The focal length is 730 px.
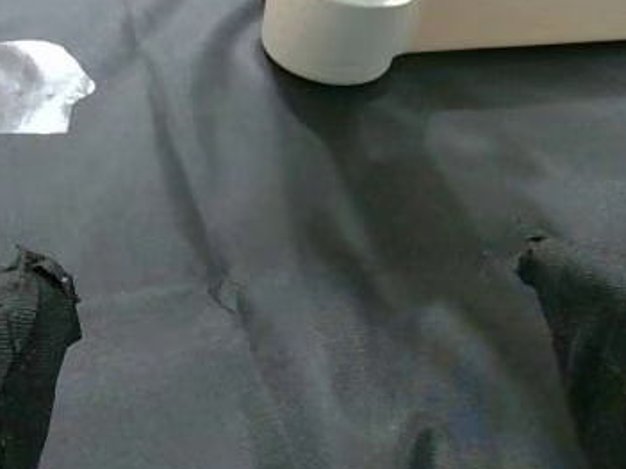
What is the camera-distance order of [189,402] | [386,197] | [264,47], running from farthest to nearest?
[264,47] > [386,197] > [189,402]

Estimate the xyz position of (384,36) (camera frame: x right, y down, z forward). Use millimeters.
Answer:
(26, -73, 264)

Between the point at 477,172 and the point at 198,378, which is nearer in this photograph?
the point at 198,378

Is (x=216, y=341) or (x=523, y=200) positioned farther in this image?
(x=523, y=200)

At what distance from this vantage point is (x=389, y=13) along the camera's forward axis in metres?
0.26

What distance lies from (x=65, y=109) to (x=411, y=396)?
0.14m

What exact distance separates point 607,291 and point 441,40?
0.23 m

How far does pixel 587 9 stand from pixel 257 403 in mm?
244

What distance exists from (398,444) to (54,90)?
163 millimetres

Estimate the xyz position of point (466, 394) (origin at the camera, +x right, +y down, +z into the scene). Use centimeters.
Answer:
(3.7, 4.0, 18.2)

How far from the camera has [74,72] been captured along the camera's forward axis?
24.9cm

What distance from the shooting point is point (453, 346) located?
0.628ft

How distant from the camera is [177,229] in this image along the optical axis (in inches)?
7.93

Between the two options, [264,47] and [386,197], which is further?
[264,47]

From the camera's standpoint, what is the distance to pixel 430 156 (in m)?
0.25

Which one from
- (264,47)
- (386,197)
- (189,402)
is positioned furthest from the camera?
(264,47)

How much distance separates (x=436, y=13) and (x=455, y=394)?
166 mm

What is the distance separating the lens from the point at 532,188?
24.9cm

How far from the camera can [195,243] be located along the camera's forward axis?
0.652ft

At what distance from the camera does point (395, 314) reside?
0.19m

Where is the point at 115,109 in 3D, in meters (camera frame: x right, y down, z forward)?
(-0.067, -0.042, 0.238)

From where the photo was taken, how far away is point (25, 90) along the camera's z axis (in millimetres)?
237

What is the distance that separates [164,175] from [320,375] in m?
0.08
